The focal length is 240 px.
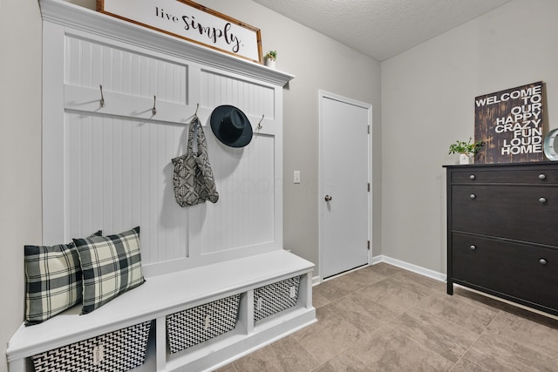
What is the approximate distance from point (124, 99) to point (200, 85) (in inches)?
20.5

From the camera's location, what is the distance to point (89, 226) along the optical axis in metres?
1.48

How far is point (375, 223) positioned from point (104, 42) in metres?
3.21

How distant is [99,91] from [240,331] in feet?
5.81

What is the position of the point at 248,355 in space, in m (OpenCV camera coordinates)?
(-0.20, 1.09, 1.56)

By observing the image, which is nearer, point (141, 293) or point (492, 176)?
point (141, 293)

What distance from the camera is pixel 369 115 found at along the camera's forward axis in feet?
10.2

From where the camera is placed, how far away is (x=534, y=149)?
6.66 feet

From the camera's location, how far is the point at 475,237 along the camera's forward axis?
2.12 meters

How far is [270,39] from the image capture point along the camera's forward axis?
7.40 feet

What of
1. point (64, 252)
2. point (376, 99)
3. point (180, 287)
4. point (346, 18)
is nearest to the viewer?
point (64, 252)

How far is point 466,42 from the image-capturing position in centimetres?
245

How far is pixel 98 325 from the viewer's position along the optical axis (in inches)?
44.9

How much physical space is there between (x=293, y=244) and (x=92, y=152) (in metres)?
1.78

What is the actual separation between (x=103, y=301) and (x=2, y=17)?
132 centimetres

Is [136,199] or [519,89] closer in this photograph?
[136,199]

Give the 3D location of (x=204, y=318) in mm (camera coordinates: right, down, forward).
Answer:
(-459, 816, 1493)

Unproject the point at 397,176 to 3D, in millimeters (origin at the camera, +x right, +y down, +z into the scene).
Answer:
(1514, -123, 3107)

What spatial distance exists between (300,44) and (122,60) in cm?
164

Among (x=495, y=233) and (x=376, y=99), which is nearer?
(x=495, y=233)

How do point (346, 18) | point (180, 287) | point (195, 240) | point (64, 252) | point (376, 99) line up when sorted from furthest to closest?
point (376, 99) > point (346, 18) > point (195, 240) > point (180, 287) > point (64, 252)

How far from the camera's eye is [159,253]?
1699 mm

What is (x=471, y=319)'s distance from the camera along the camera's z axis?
6.35 ft
